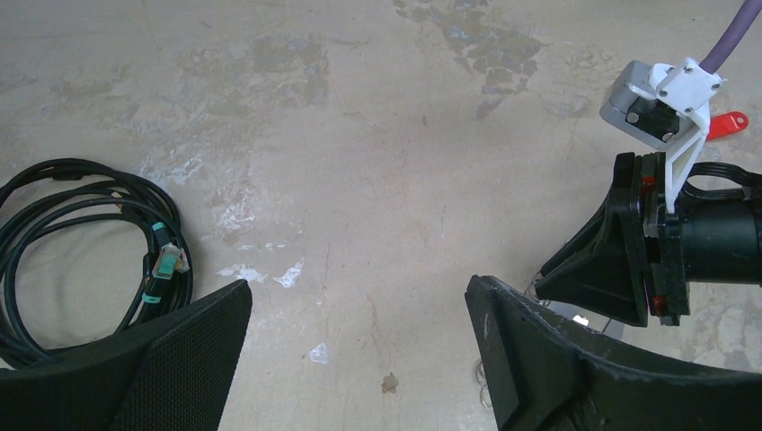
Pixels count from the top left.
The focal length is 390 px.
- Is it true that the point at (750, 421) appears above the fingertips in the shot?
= no
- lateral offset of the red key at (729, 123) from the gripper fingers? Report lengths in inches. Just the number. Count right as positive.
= 14.0
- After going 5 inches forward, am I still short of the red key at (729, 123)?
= yes
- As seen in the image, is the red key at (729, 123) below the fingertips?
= no
